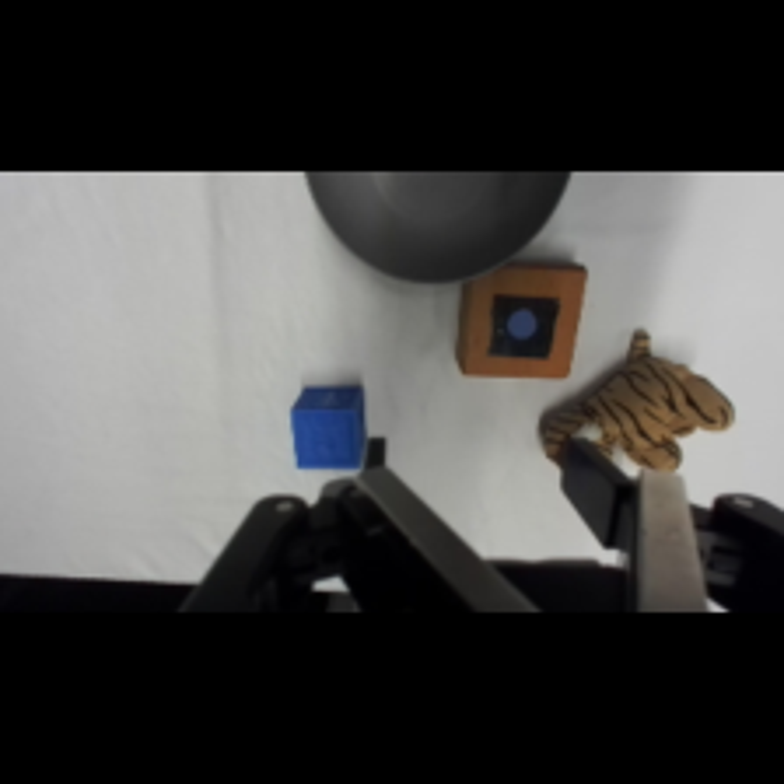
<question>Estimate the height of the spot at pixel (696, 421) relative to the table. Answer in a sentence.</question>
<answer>Its height is 67 millimetres.</answer>
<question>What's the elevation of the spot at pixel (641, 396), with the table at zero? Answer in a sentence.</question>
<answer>Its height is 50 millimetres.</answer>
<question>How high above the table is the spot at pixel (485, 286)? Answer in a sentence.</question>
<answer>It's 37 millimetres up.</answer>
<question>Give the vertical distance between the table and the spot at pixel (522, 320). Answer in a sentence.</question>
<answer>It's 37 millimetres up.</answer>
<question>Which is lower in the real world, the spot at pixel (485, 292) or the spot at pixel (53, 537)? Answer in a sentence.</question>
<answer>The spot at pixel (53, 537) is lower.</answer>
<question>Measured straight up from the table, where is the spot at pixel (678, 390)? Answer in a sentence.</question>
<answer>It's 53 millimetres up.</answer>
